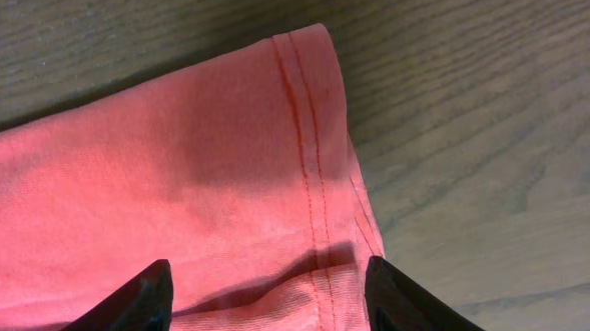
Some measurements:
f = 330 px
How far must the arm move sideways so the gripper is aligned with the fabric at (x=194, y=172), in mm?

26 mm left

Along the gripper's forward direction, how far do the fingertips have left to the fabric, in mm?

35 mm

